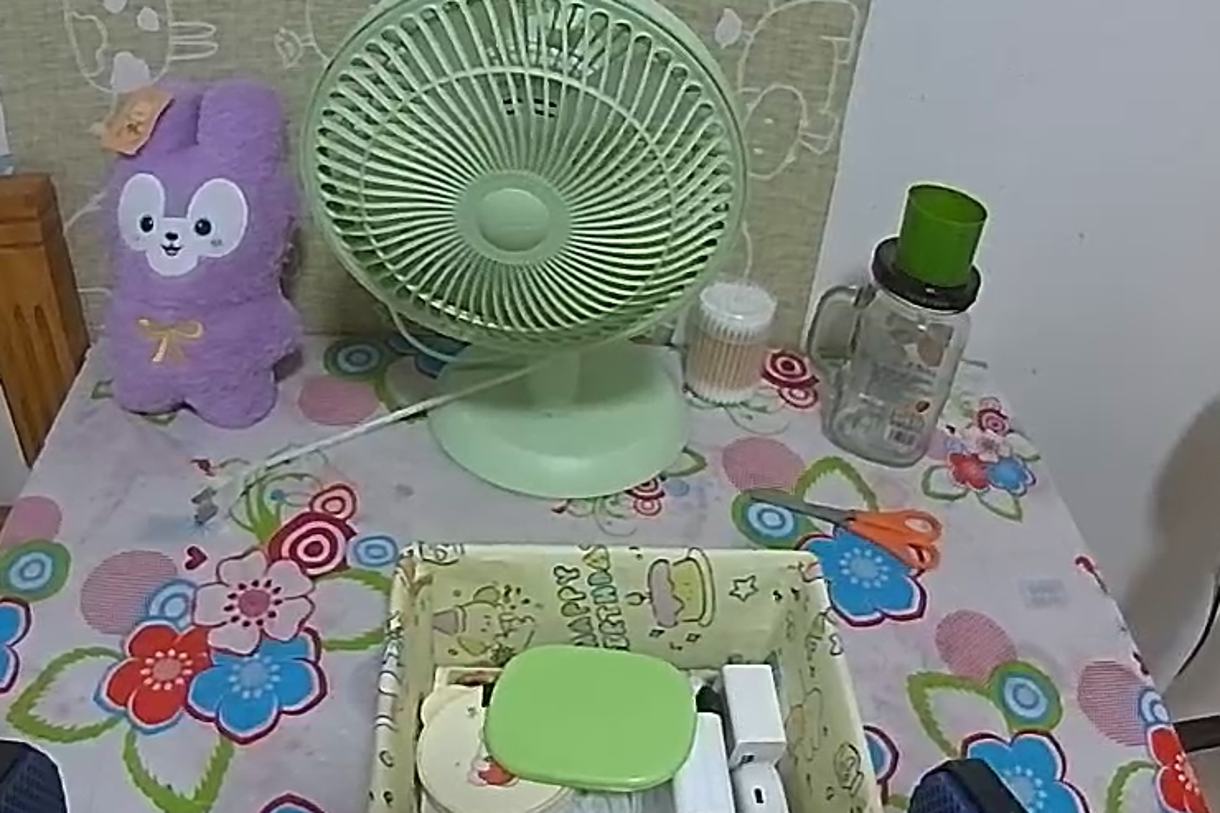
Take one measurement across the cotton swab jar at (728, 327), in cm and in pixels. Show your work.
Real size: about 9.0 cm
Edge pixels: (715, 405), (736, 281)
Size in pixels = sqrt((736 - 715)^2 + (405 - 281)^2) = 126 px
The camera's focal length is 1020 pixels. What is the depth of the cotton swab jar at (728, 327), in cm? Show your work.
Distance from the camera = focal length * real size / size in pixels = 1020 * 9.0 / 126 = 72.9 cm
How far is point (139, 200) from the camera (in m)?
0.617
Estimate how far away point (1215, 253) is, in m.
0.706
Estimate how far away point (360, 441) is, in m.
0.668
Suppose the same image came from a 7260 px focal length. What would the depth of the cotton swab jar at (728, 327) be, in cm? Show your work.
Distance from the camera = focal length * real size / size in pixels = 7260 * 9.0 / 126 = 518.6 cm
